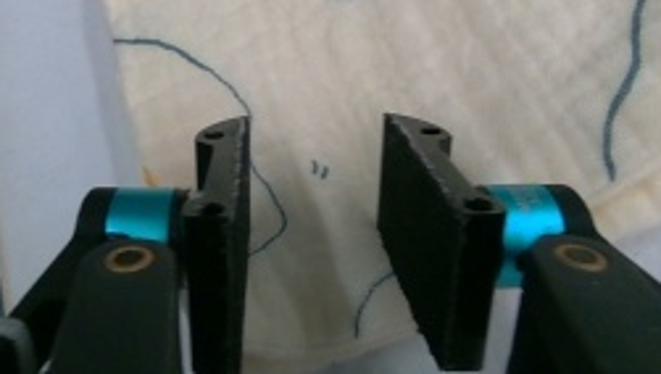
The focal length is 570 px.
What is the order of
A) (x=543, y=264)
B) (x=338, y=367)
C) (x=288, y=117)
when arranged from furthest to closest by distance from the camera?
(x=288, y=117), (x=338, y=367), (x=543, y=264)

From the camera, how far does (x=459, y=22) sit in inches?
5.06

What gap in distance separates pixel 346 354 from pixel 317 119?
4.8 centimetres

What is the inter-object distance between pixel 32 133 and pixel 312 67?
6.9 centimetres

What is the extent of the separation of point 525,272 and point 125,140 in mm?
90

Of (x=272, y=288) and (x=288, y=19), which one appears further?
(x=288, y=19)

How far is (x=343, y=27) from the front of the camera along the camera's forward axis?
0.131m

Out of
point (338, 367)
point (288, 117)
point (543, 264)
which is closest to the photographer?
point (543, 264)

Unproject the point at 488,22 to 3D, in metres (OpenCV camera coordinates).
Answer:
(0.034, -0.036, 0.128)

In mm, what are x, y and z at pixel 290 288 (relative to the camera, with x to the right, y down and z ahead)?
(-8, 19, 109)

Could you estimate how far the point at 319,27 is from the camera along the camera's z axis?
0.434 feet

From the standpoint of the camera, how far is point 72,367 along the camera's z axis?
51 mm

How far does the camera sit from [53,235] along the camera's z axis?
11.9cm

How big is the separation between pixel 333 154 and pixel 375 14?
37 mm

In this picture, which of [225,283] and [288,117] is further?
[288,117]

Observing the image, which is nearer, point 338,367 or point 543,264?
point 543,264

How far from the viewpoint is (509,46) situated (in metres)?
0.125

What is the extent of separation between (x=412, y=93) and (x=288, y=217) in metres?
0.037

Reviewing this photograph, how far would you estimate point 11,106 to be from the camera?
134mm

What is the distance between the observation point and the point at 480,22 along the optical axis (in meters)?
0.128

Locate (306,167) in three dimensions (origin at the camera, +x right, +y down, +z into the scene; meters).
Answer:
(-0.005, -0.004, 0.119)

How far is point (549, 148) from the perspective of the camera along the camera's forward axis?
0.115 m

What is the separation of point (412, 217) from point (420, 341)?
0.030m
